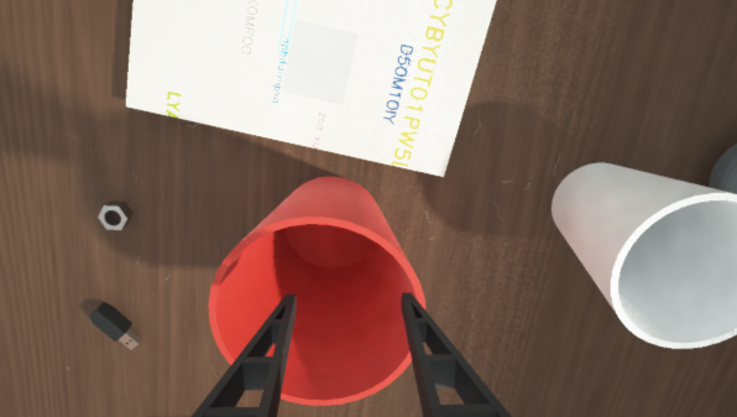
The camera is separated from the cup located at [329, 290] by 27.0 cm.
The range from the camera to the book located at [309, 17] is 22.5 cm.
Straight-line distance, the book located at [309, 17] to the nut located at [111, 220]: 17.8 cm.
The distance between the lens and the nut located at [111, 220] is 27.4 cm.
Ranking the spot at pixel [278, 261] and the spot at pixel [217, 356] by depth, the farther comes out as the spot at pixel [217, 356].
